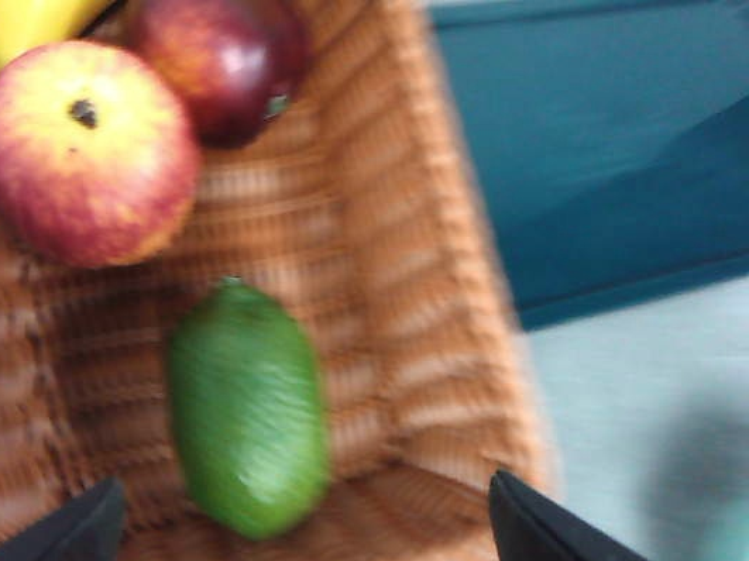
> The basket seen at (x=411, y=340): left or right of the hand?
Right
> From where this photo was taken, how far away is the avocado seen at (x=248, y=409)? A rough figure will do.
200 mm
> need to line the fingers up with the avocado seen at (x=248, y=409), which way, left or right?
Left
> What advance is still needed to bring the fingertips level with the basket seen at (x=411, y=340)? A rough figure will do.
129 mm
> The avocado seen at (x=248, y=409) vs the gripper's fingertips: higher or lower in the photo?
Higher
